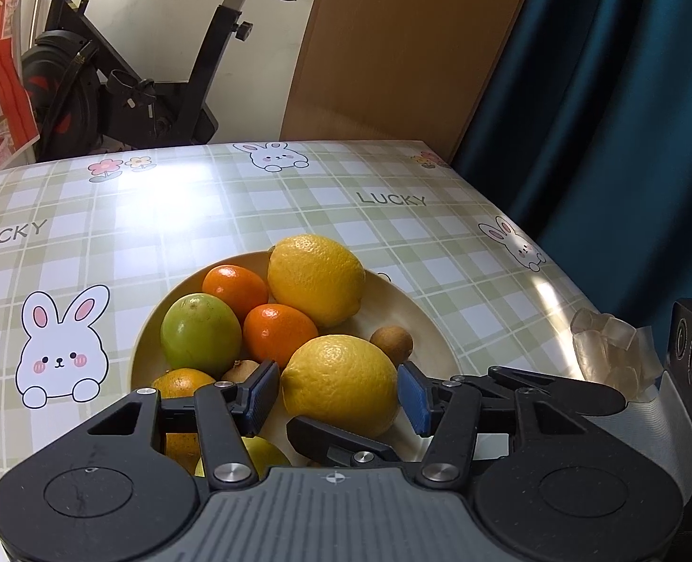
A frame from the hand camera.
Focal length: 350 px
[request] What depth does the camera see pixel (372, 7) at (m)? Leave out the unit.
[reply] 0.422
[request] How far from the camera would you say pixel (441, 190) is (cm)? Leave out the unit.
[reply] 45.2
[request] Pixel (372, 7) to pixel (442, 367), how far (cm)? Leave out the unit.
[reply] 51.7
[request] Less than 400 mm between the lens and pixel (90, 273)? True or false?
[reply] true
